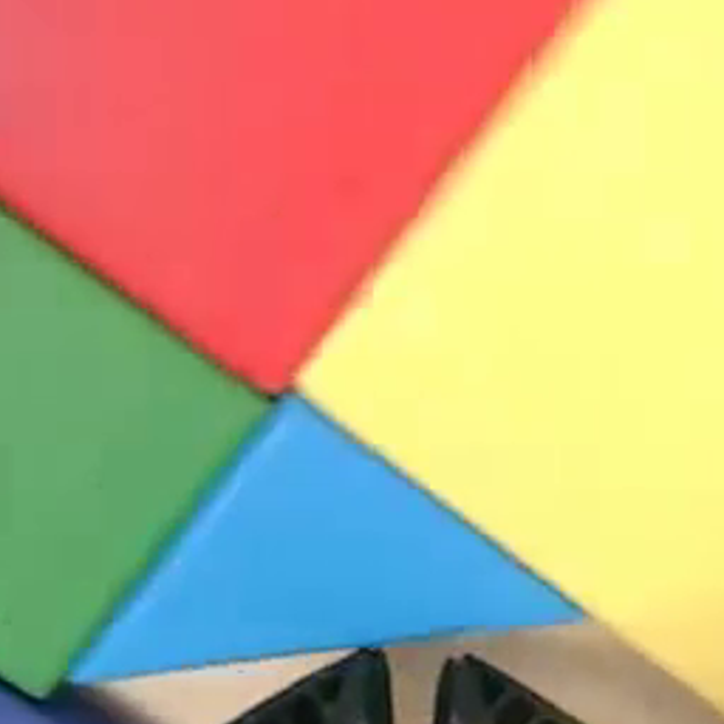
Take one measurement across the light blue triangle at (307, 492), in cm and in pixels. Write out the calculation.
True span ≈ 2.5 cm
Edge pixels: (296, 399), (327, 649)
Apparent span = √((327 − 296)² + (649 − 399)²) = 252 px
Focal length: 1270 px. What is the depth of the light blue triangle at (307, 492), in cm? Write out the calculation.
Depth = focal length × true span ÷ apparent span = 1270 × 2.5 ÷ 252 = 12.6 cm
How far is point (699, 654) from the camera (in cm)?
12.8
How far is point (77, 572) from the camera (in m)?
0.117
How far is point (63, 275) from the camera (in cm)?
10.9
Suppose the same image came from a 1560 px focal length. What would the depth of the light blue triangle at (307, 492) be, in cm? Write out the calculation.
Depth = focal length × true span ÷ apparent span = 1560 × 2.5 ÷ 252 = 15.5 cm
